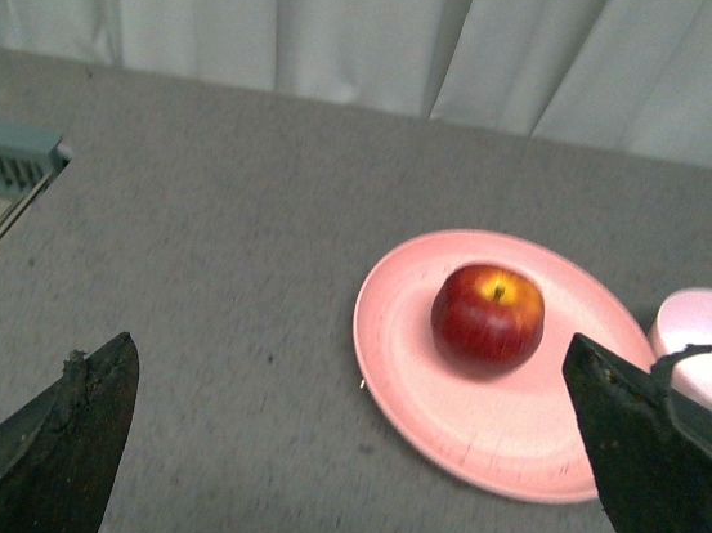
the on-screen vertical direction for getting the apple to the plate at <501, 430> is down
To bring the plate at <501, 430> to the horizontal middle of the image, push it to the left.
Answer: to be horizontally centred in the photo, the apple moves left.
